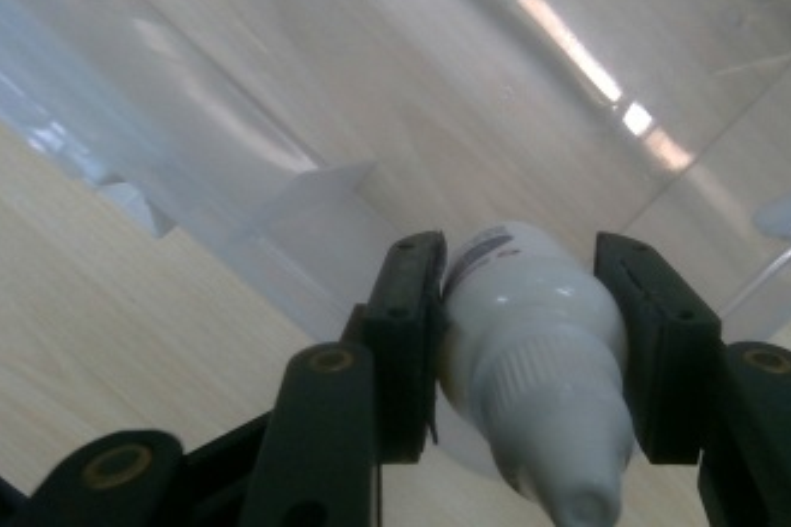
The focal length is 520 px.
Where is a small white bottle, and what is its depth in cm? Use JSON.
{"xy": [534, 350], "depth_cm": 7.3}
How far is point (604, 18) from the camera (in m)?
0.199
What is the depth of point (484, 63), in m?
0.203
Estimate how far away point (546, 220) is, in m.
0.216
